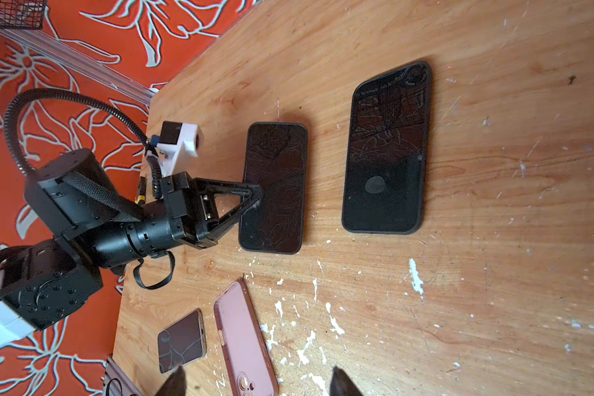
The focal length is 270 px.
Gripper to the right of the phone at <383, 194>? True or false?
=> false
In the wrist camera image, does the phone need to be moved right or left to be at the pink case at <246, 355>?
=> left
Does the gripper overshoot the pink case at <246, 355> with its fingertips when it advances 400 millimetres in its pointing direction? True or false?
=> true
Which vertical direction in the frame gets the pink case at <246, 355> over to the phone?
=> up
